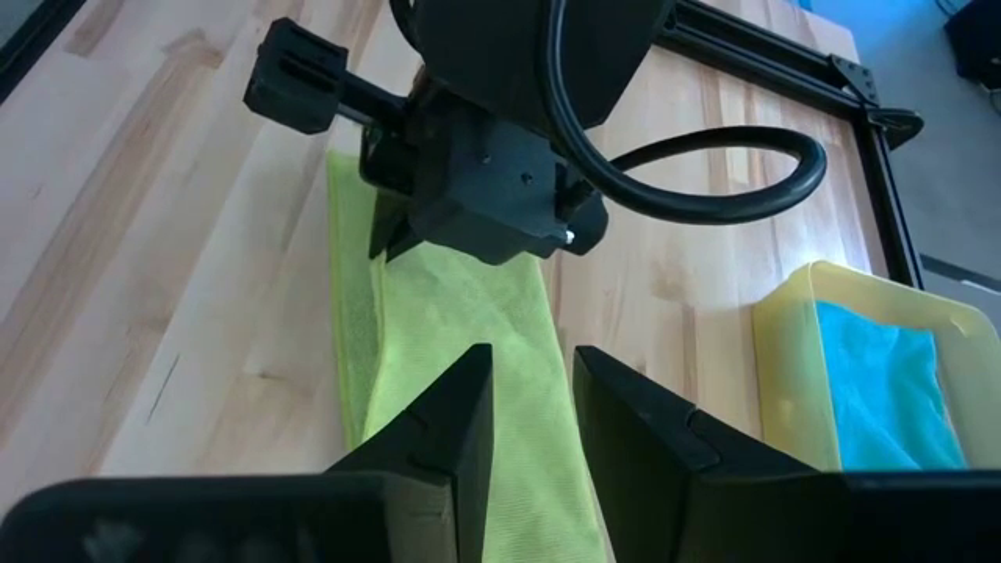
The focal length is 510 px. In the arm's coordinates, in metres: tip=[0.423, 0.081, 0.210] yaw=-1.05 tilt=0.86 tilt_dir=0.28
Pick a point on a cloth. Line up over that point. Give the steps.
Cloth: pixel (429, 304)
Where the gripper would land: (416, 470)
Offset right in the image ≈ 0.000 m
Offset up in the image ≈ 0.105 m
Image right, in the arm's axes = (cos(yaw), sin(yaw)) = (cos(-1.05), sin(-1.05)) = (0.498, -0.867)
Image up, in the arm's axes = (-sin(yaw), cos(yaw)) = (0.867, 0.498)
Move = offset right × image right + offset up × image up = 0.000 × (0.498, -0.867) + 0.105 × (0.867, 0.498) = (0.091, 0.052) m
Target = tip + move = (0.423, 0.081) + (0.091, 0.052) = (0.514, 0.133) m
Length of the move = √(0.091² + 0.052²) = 0.105 m
Lined up to begin with (within 0.02 m)? 0.105 ≥ 0.02, so no
